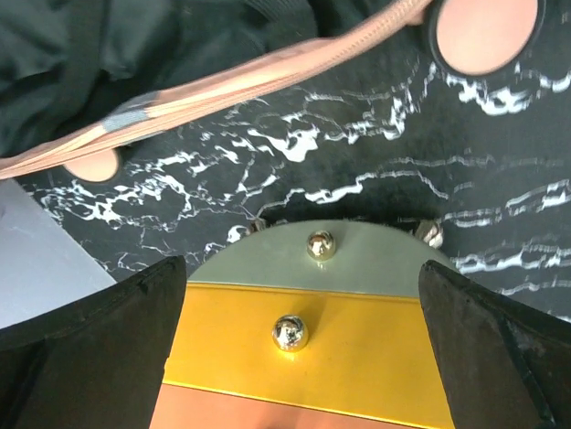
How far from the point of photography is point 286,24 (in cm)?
17.8

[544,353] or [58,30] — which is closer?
[544,353]

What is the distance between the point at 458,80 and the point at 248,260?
0.649 ft

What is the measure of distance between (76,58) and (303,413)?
10.72 inches

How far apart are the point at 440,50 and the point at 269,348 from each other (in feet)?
0.635

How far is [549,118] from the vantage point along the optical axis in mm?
244

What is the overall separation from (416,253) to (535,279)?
0.141 m

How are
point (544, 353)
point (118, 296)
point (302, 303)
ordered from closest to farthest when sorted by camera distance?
1. point (544, 353)
2. point (118, 296)
3. point (302, 303)

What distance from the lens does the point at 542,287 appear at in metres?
0.336

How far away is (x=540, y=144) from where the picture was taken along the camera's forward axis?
25.6 centimetres

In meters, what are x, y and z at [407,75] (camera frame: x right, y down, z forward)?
(0.080, -0.091, 0.254)

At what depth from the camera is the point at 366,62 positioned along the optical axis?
10.11 inches

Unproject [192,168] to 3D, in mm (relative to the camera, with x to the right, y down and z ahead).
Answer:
(-85, -42, 368)

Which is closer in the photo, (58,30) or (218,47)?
(218,47)

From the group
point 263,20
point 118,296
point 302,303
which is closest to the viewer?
point 118,296

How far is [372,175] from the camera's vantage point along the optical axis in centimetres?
31.3

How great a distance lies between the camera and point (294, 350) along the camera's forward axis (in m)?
0.240

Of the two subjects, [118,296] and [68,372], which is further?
[118,296]

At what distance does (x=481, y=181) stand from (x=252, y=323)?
19.6 cm

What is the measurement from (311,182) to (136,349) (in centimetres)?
24.3

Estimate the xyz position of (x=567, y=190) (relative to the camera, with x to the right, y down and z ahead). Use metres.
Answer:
(0.204, -0.017, 0.271)

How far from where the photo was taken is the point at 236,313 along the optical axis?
277 millimetres

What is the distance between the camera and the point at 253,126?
1.039 feet
